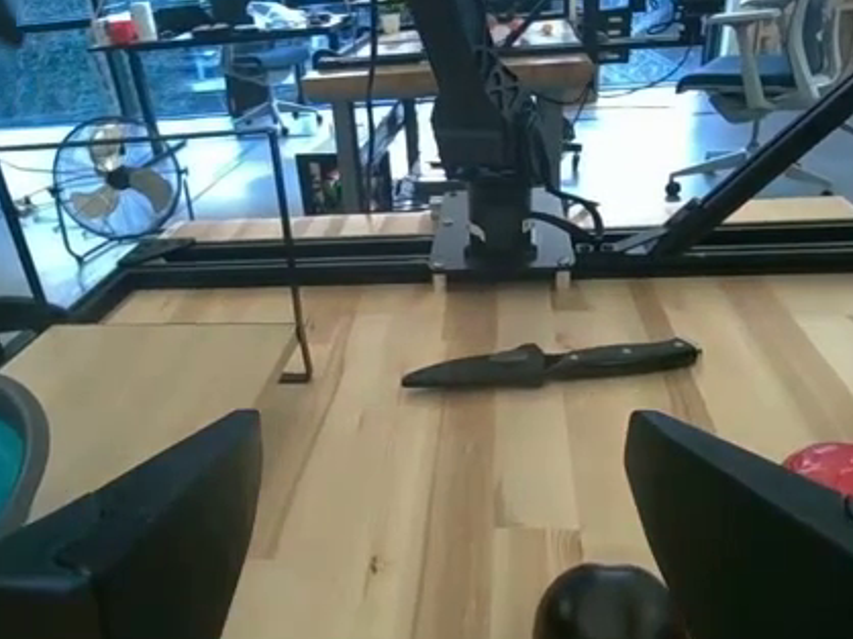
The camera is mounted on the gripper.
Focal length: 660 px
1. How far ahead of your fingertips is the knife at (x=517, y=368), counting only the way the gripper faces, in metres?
0.320 m
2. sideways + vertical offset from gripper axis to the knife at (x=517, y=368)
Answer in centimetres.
7.2 cm to the right, then 12.7 cm down
